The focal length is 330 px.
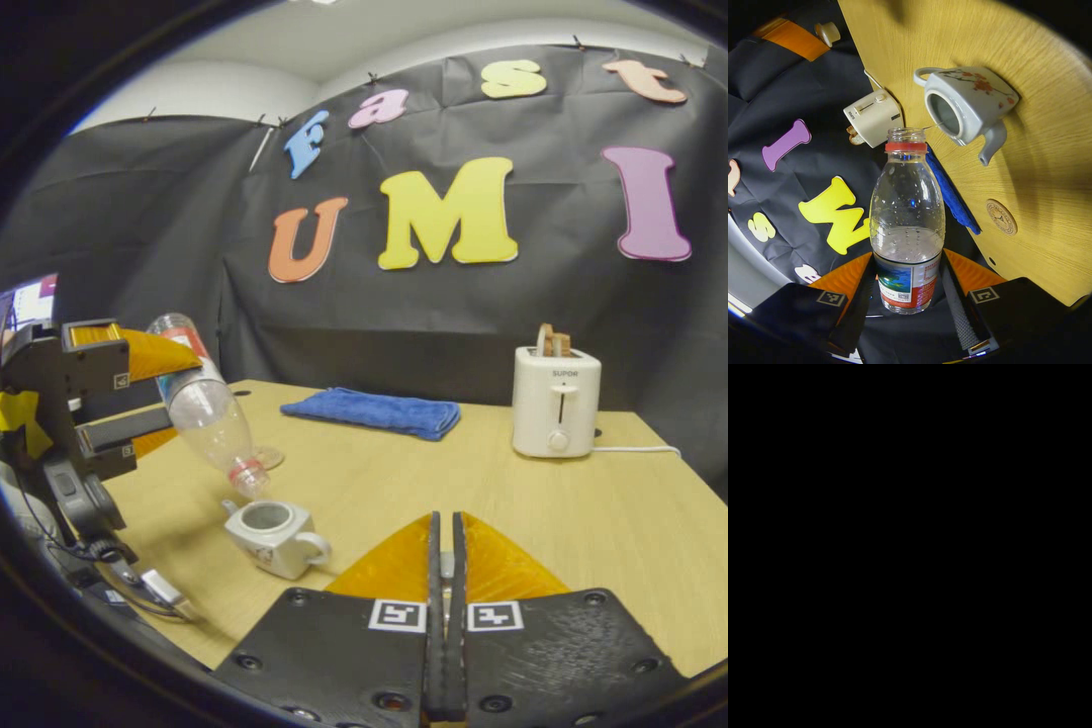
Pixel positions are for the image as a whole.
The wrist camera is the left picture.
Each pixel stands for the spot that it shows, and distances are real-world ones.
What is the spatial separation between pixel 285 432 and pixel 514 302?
546 millimetres

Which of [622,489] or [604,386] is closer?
[622,489]

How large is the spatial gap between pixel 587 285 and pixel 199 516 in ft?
2.460

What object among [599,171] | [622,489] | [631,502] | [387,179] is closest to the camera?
[631,502]

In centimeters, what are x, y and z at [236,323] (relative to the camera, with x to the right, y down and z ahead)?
(-50.8, -17.3, 117.9)

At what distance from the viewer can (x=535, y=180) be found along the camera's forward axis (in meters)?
0.518

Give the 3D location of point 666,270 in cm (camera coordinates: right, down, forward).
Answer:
(53.3, -21.3, 36.5)

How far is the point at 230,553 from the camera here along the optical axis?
24.4 cm

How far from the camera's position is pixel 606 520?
0.223 meters

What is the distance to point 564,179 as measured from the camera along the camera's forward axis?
472 mm

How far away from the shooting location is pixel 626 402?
498mm

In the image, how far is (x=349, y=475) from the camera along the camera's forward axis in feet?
1.373

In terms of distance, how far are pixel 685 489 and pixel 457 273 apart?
2.137 ft

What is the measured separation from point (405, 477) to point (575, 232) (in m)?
0.589

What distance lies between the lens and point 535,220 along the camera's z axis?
0.535 metres

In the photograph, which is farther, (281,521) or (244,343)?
(244,343)

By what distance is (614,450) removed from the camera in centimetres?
36.6
